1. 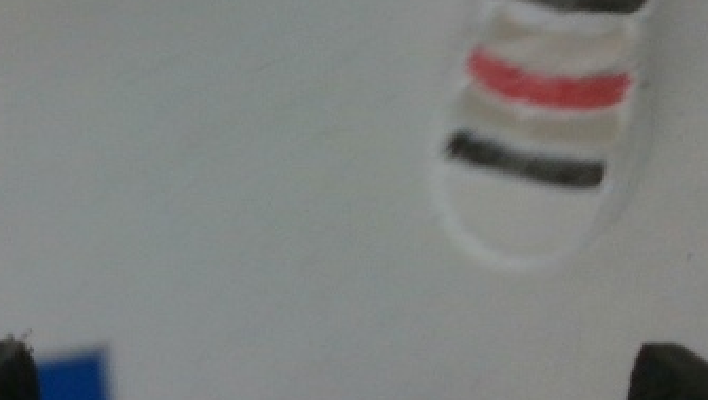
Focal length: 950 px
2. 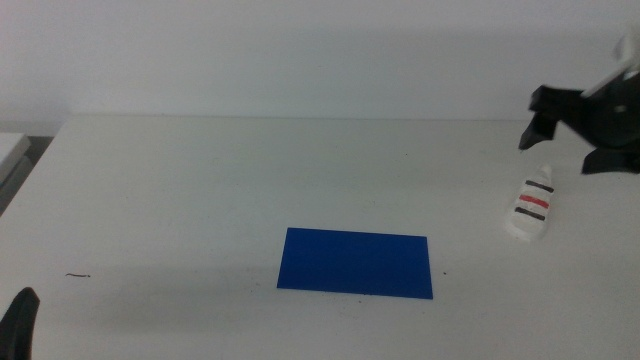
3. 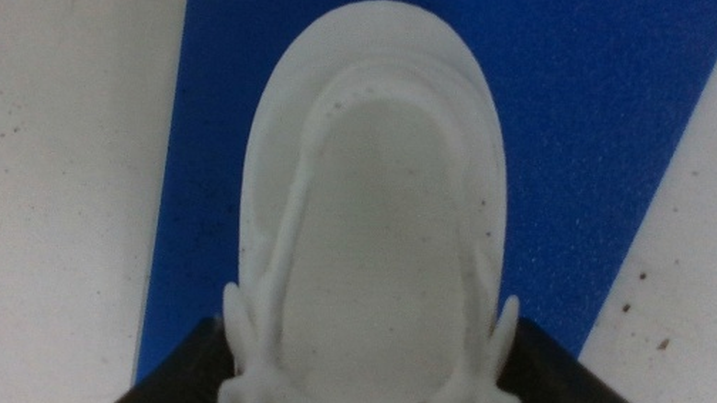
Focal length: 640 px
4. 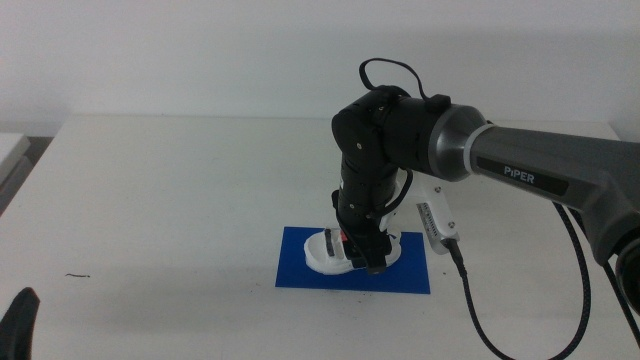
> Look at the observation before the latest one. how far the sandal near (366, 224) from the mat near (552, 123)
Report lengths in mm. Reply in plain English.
approx 43 millimetres
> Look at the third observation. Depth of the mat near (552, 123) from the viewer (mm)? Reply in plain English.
It's roughly 129 millimetres from the lens.
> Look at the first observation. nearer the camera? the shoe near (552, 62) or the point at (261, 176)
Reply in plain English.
It's the shoe near (552, 62).
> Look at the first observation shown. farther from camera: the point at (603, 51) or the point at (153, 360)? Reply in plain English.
The point at (153, 360).
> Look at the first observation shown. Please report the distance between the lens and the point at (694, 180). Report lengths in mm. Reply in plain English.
It's about 273 millimetres away.
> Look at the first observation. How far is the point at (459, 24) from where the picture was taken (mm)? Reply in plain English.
Roughly 285 millimetres from the viewpoint.
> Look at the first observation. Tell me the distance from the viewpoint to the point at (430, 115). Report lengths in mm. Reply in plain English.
I'd say 287 millimetres.
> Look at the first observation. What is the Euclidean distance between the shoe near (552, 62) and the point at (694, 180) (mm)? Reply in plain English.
Straight line: 55 millimetres.
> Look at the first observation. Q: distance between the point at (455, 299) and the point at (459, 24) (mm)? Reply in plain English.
Estimated: 81 millimetres.
